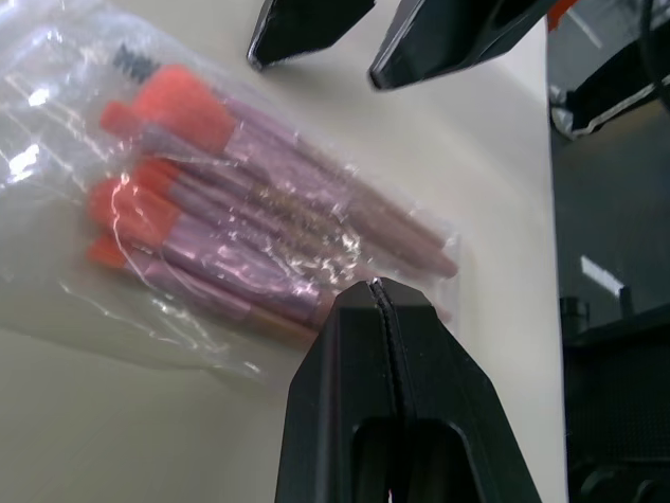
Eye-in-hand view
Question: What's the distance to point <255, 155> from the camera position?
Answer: 12.1 cm

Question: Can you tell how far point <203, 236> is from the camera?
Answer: 10.0 cm

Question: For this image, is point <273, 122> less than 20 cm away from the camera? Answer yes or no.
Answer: yes

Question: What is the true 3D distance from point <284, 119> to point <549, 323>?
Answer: 14.5 cm

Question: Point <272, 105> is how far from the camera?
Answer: 14.3 cm

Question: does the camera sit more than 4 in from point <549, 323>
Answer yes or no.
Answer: yes

